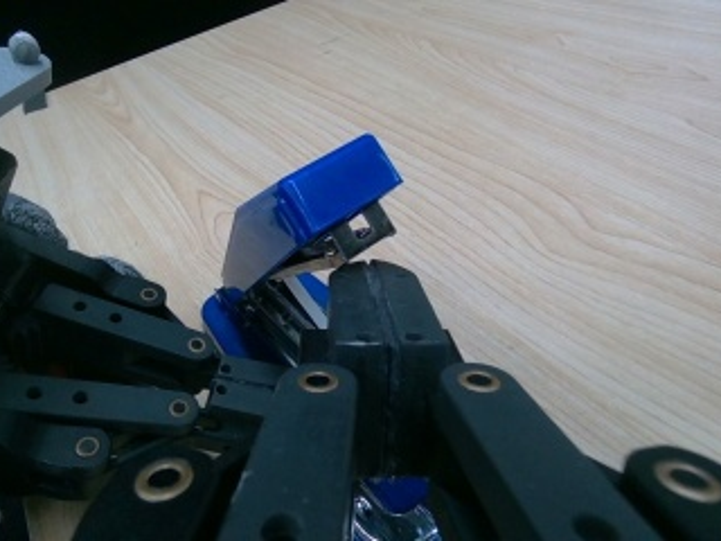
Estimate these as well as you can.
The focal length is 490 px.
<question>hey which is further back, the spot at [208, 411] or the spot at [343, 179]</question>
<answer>spot at [208, 411]</answer>
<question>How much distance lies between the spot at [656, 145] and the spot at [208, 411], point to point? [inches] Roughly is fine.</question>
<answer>10</answer>
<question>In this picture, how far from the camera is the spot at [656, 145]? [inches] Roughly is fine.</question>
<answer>11</answer>
